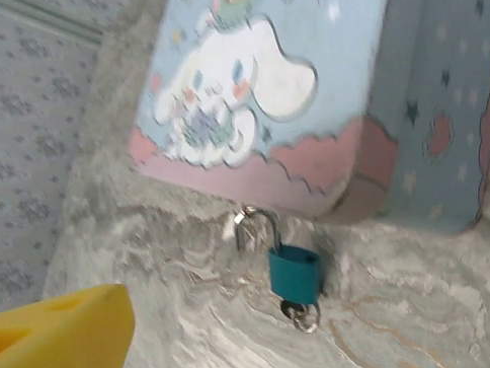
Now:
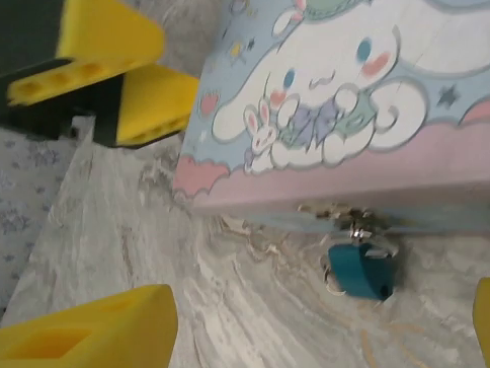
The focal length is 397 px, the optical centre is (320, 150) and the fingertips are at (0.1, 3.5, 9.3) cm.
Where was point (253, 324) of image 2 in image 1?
[239, 359]
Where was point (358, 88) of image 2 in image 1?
[228, 106]
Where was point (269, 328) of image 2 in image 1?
[254, 356]
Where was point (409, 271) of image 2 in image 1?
[352, 248]
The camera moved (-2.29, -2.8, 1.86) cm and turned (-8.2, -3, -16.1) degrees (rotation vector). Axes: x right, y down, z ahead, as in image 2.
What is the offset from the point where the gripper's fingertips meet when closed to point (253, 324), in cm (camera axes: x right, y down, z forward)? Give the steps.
Same point in image 1: (239, 359)
Lens distortion: small
Corrected for the turn = (239, 359) rotated by (8.2, 3, 16.1) degrees = (221, 265)
Parallax in y = 265 - 324 = -59 px
Pixels from centre = 265 - 150 = 115 px
Depth = (focal length * move down - pixels from centre * move ahead) / parallax = (397 * (-2.8) - 115 * 1.86) / (-59) = (-1111.6 - 213.9) / (-59) = -1325.5 / (-59) = 22.5 cm
Right of the camera = (x - centre x) * depth / focal length = (253 - 320) * 22.5 / 397 = -3.8 cm
Down from the camera = (y - centre y) * depth / focal length = (324 - 150) * 22.5 / 397 = 9.9 cm
From the fingertips = (right, down, depth) - fingertips = (-3.8, 9.9, 22.5) - (0.1, 3.5, 9.3) = (-3.9, 6.4, 13.2) cm
If I closed now, would that point be between the fingertips? no
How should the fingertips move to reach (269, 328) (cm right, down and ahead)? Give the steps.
Same point in image 1: (254, 356)
Lens distortion: small
Corrected for the turn = (254, 356) rotated by (8.2, 3, 16.1) degrees = (235, 266)
Parallax in y = 266 - 328 = -62 px
Pixels from centre = 266 - 150 = 116 px
Depth = (focal length * move down - pixels from centre * move ahead) / parallax = (397 * (-2.8) - 116 * 1.86) / (-62) = (-1111.6 - 215.76) / (-62) = -1327.36 / (-62) = 21.4 cm
Right of the camera = (x - centre x) * depth / focal length = (269 - 320) * 21.4 / 397 = -2.7 cm
Down from the camera = (y - centre y) * depth / focal length = (328 - 150) * 21.4 / 397 = 9.6 cm
From the fingertips = (right, down, depth) - fingertips = (-2.7, 9.6, 21.4) - (0.1, 3.5, 9.3) = (-2.8, 6.1, 12.1) cm
If I closed now, would that point be between the fingertips? no
